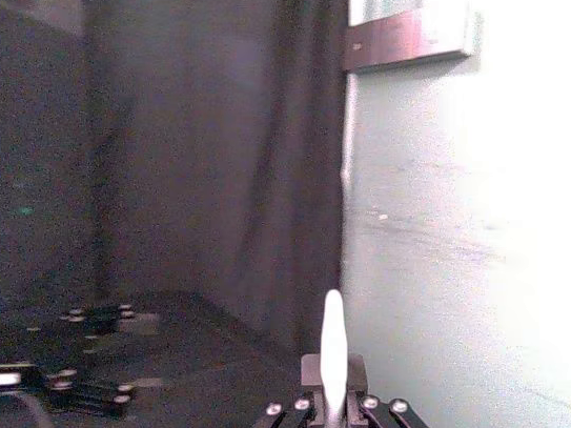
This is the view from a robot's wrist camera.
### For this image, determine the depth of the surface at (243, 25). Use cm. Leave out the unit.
80.6

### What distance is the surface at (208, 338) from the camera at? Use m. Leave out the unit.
0.646

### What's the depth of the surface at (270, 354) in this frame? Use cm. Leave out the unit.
59.8

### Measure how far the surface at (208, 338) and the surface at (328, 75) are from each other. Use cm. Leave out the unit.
56.9

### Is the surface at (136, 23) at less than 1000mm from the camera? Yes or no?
Yes.

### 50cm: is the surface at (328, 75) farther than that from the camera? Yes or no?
Yes.

